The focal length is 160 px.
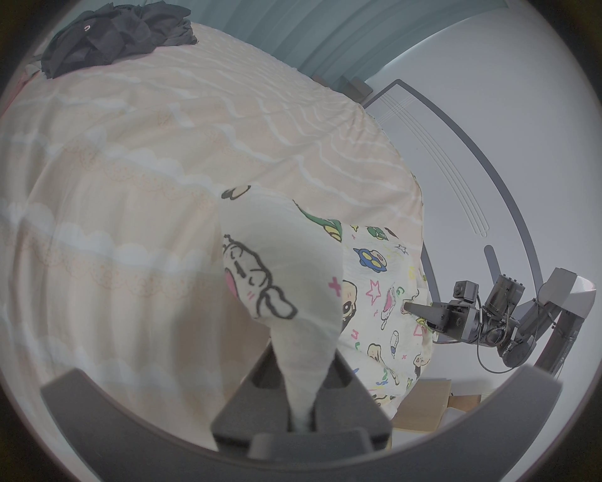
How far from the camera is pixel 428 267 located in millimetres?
559

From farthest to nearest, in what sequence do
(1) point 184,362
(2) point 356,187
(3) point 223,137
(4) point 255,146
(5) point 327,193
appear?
(2) point 356,187 → (5) point 327,193 → (4) point 255,146 → (3) point 223,137 → (1) point 184,362

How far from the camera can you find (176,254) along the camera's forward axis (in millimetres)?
97

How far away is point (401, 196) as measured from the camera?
1.242ft

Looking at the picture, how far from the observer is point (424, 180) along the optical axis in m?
0.61

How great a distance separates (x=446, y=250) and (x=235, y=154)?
759 mm

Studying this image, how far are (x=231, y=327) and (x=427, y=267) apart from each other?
29.05 inches

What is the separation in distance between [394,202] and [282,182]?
302 mm

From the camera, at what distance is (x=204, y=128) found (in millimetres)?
149

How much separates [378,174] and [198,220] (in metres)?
0.40

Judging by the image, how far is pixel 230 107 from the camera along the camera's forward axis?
0.626 ft

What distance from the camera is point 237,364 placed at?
3.64 inches

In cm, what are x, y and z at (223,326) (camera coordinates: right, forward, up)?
(-5.3, 9.8, -5.9)

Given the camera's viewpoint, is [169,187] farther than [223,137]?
No

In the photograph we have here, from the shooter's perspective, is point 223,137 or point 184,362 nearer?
point 184,362

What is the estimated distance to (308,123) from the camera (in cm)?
33.1

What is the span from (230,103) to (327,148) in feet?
0.70

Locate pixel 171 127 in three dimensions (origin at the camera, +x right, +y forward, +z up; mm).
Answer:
(-136, 121, 120)

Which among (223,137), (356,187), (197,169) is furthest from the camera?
(356,187)

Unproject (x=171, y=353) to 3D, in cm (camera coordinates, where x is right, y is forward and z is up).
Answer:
(-7.9, 7.1, -6.9)

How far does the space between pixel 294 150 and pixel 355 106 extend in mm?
547

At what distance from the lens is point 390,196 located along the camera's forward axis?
358 millimetres

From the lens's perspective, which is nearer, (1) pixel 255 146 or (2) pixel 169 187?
(2) pixel 169 187
